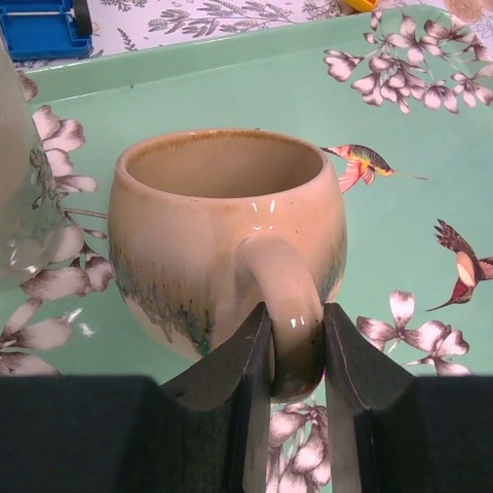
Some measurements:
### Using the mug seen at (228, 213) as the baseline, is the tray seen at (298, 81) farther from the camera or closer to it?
farther

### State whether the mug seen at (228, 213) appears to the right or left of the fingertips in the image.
left

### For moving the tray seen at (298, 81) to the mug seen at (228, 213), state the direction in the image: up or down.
down

